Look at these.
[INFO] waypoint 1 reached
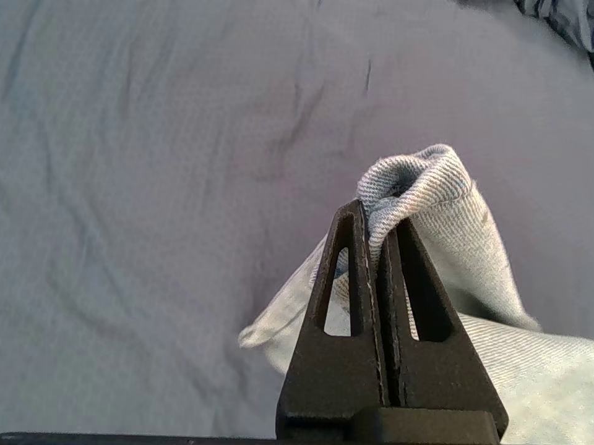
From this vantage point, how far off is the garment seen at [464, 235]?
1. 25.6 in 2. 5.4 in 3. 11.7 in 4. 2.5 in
2
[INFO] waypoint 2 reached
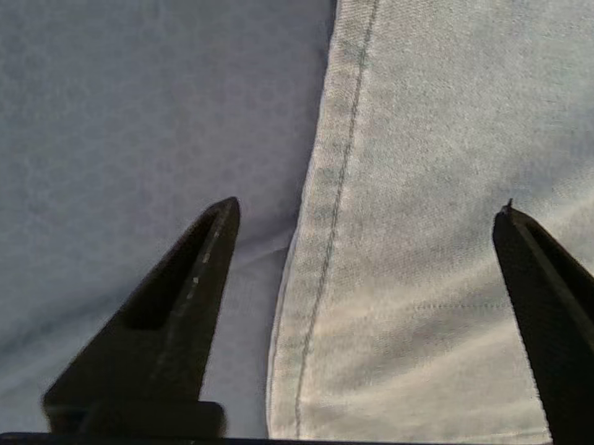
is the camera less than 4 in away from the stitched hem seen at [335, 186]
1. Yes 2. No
2
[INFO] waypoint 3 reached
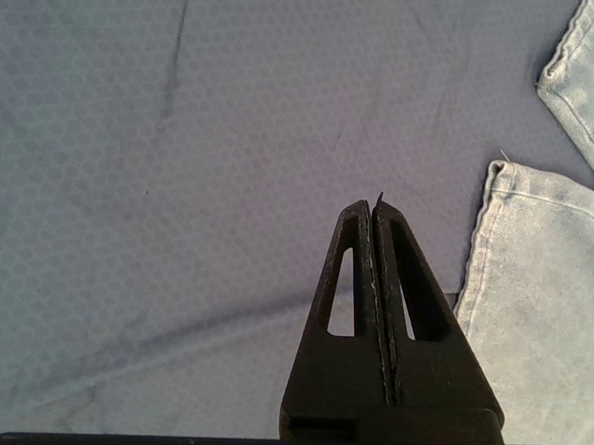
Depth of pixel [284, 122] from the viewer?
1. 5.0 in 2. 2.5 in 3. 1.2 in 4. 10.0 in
4
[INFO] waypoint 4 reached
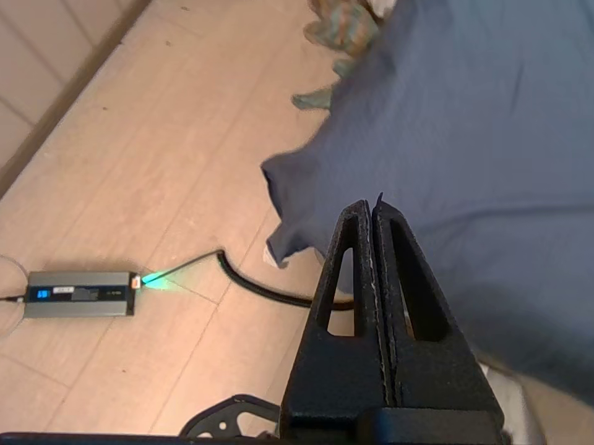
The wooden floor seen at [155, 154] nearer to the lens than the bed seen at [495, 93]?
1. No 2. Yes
1
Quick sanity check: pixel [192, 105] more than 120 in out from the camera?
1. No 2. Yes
1
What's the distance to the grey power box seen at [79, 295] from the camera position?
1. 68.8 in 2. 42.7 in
2
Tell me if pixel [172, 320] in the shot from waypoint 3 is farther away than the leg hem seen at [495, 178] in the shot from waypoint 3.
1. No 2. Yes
1
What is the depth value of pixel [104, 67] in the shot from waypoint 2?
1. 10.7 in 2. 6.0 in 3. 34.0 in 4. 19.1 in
2
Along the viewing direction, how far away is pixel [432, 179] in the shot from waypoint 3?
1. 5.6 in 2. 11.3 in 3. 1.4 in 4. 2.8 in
2
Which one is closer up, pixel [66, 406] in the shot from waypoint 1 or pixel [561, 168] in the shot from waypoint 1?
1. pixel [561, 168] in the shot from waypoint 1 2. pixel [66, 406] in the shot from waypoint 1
2
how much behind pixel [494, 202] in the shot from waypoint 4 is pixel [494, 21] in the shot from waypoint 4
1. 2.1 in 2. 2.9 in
2
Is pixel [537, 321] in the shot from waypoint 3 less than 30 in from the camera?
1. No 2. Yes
2
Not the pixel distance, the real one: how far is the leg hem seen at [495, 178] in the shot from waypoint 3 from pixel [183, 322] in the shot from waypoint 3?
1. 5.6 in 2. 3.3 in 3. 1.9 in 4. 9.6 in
4
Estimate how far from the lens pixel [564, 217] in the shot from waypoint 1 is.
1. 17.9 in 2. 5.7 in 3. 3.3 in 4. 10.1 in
1
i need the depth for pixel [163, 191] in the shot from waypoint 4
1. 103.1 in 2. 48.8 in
2
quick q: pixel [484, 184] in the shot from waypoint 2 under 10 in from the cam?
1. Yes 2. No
1
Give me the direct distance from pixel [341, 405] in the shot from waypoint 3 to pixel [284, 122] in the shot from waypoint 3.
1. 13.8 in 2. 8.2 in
2
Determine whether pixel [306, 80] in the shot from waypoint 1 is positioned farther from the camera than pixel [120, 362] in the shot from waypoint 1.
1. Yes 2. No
1
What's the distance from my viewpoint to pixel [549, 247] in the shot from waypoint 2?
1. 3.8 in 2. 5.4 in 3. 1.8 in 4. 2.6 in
1
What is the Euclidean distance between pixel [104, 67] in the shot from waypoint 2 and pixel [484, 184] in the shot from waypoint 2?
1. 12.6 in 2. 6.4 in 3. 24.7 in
2
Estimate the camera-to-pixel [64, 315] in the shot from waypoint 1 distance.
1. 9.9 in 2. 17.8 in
1
